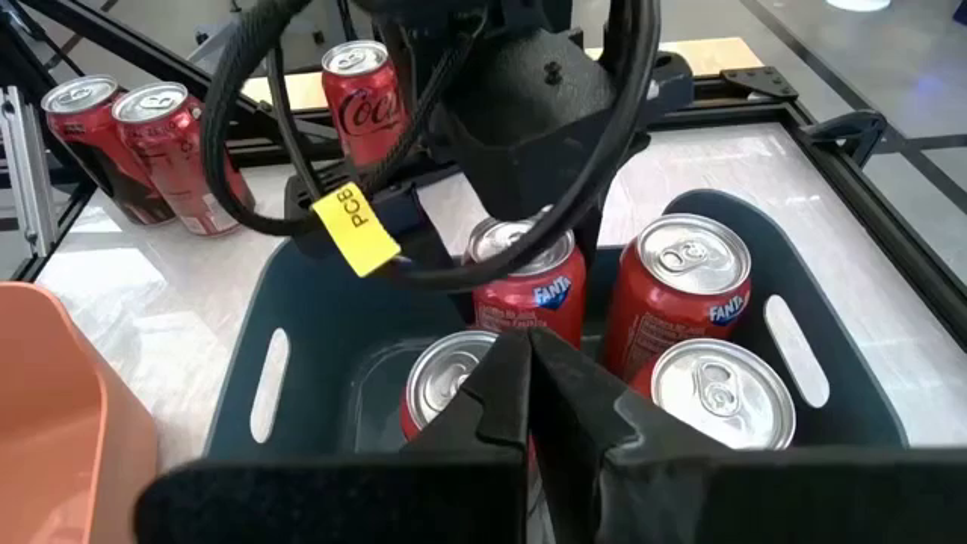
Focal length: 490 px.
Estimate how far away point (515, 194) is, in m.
0.16
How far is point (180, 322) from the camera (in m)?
0.39
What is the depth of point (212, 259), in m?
0.44
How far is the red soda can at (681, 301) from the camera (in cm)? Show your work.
True span ~ 6.2 cm
Edges: (613, 289), (741, 312)
Apparent span = sqrt((741 - 613)**2 + (312 - 289)**2) = 130 px
Depth = focal length * true span / apparent span = 490 * 6.2 / 130 = 23.4 cm
